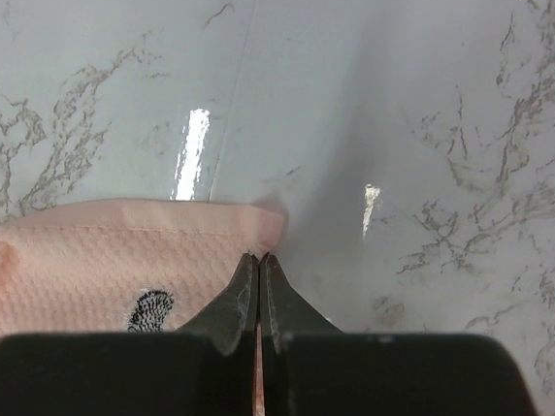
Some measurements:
Seen from the camera, of the spot at column 69, row 322 and the spot at column 417, row 100 the further one is the spot at column 69, row 322.
The estimated distance from the spot at column 150, row 236 to the spot at column 417, row 100 is 11.3 centimetres.
Along the camera's viewing axis, the spot at column 124, row 4 is 13.6 centimetres out.
The distance from the camera to the spot at column 150, row 236 is 15.2 centimetres.
In camera coordinates, the spot at column 231, row 119 has a depth of 14.1 centimetres.
